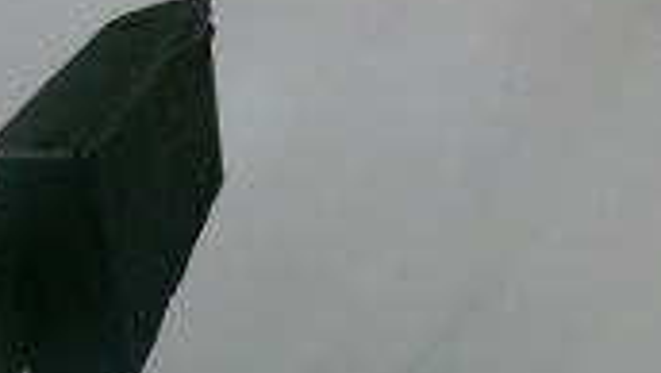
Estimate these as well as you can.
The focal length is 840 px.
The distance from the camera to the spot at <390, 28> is 26.9 centimeters.
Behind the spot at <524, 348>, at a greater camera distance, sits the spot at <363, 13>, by 6.0 centimeters.
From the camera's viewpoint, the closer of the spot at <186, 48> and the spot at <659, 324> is the spot at <186, 48>.
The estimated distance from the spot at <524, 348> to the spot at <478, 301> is 1.7 centimeters.
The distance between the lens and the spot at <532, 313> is 21.8 centimeters.
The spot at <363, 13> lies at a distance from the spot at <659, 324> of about 13.3 centimeters.
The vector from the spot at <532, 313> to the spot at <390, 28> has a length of 10.4 centimeters.
